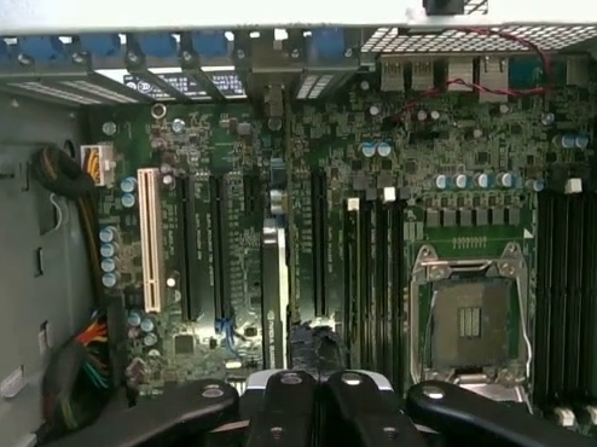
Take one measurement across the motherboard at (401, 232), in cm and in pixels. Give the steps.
True span ≈ 30.8 cm
Edge pixels: (101, 236), (596, 230)
Apparent span = sqrt((596 - 101)^2 + (236 - 230)^2) = 495 px
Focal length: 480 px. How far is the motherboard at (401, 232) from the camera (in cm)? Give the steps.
Depth = focal length * true span / apparent span = 480 * 30.8 / 495 = 29.9 cm
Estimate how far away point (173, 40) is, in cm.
17.0
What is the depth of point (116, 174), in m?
0.289
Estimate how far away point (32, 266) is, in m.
0.228
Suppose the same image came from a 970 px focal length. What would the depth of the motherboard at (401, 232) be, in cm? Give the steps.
Depth = focal length * true span / apparent span = 970 * 30.8 / 495 = 60.4 cm
